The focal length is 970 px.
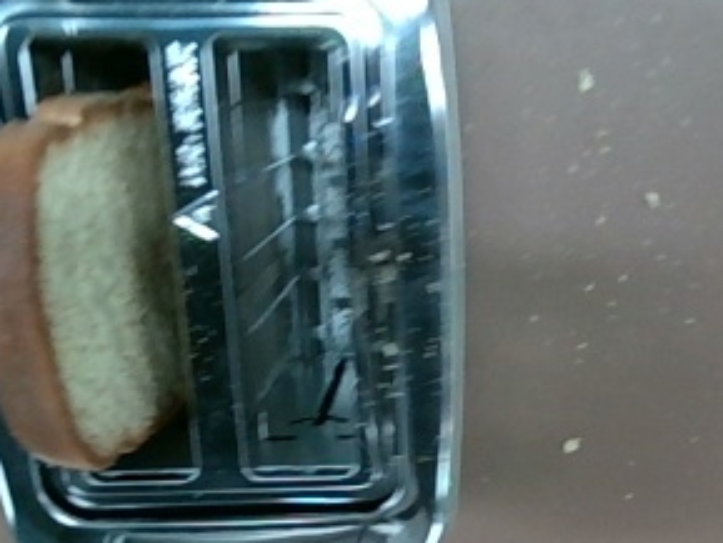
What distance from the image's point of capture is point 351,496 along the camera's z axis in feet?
1.05

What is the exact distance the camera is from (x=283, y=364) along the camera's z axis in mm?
328

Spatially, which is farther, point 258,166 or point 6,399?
point 258,166

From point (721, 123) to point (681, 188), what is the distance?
3.6cm

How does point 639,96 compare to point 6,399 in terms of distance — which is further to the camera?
point 639,96

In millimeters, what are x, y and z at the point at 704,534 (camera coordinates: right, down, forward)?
(187, 144, 501)

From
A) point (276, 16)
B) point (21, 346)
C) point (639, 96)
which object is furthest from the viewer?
point (639, 96)

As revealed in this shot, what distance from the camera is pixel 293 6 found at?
0.29 m

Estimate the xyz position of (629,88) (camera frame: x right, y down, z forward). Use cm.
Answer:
(12.8, -8.7, 46.1)

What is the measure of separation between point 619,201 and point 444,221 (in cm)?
19.8

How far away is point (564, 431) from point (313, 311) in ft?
0.74

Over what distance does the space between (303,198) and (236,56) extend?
0.05 meters

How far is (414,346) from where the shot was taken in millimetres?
307

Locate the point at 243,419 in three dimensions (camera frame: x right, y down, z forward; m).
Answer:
(-0.037, 0.048, 0.317)

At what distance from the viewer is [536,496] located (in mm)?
505

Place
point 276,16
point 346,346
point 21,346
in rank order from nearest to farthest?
1. point 21,346
2. point 276,16
3. point 346,346

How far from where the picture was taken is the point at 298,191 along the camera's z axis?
31.4 cm

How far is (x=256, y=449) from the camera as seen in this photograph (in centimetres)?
32.1

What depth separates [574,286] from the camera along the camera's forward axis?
48.2 cm

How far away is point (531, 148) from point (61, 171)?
0.25m

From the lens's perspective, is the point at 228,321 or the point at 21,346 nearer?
the point at 21,346

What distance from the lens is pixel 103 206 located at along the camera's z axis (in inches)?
11.85

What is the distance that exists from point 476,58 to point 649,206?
4.32 inches
